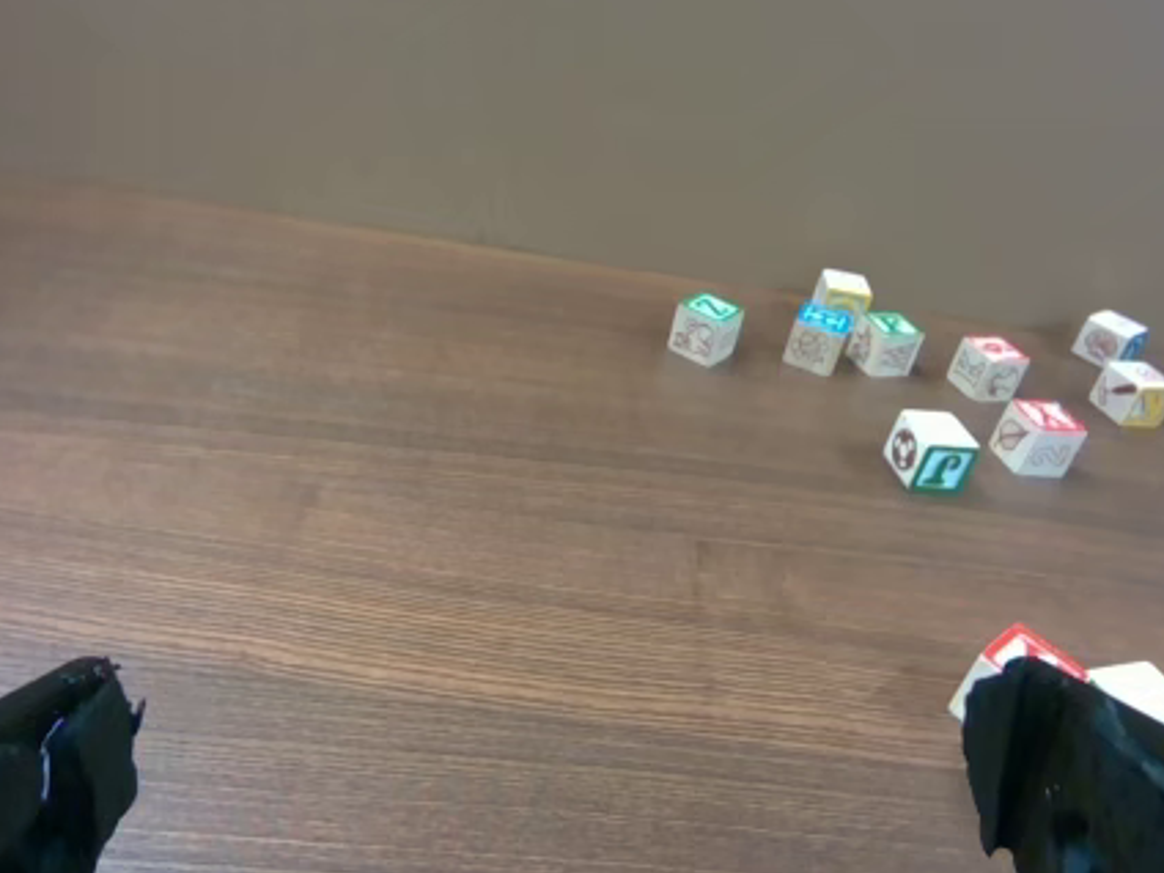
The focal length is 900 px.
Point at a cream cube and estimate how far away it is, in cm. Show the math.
Position in the image: (986, 371)
Edge pixels: (972, 399), (1003, 337)
Span in the image = √((1003 − 972)² + (399 − 337)²) = 69 px
True span ≈ 4.3 cm
Depth = focal length × true span / span in the image = 900 × 4.3 / 69 = 56.1 cm
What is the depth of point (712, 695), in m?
0.318
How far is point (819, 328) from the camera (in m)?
0.528
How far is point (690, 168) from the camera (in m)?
0.595
